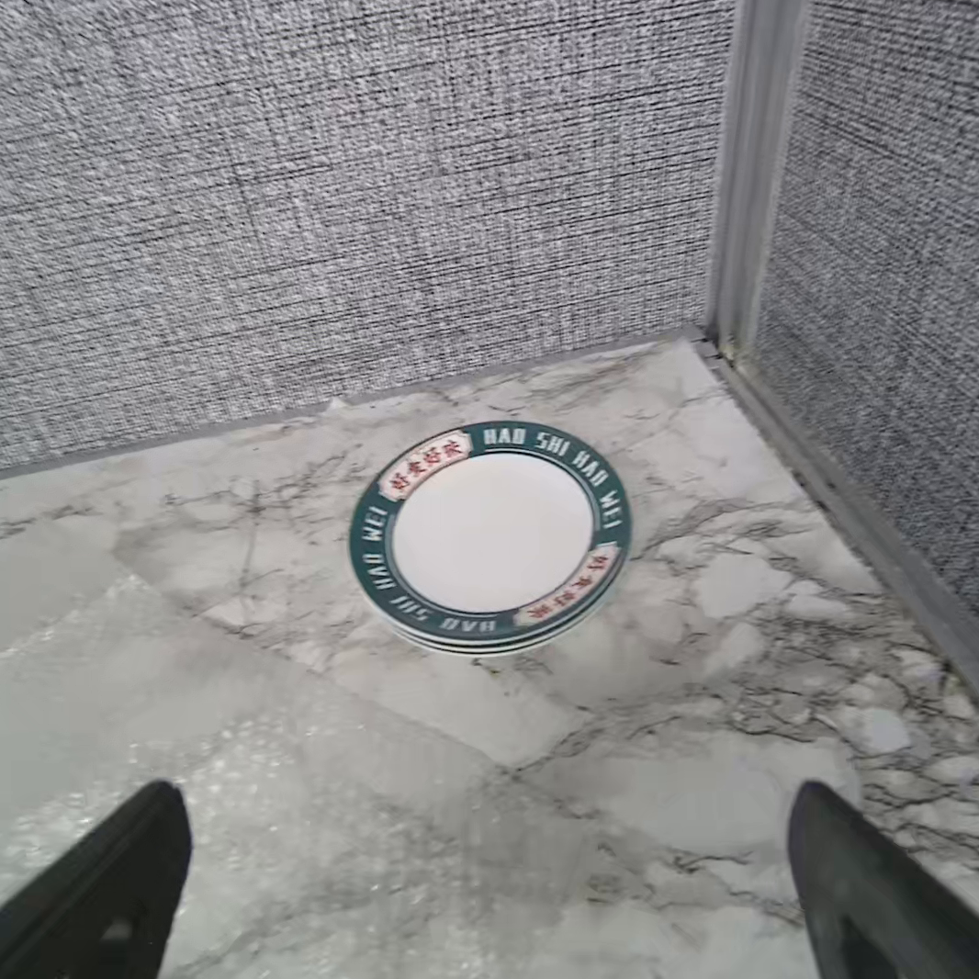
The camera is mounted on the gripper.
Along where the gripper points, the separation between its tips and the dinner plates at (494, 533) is 30 cm.
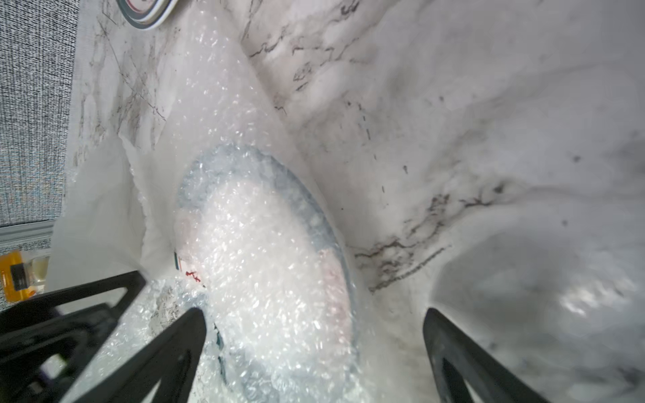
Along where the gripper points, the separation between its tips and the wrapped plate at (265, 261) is 5 cm.
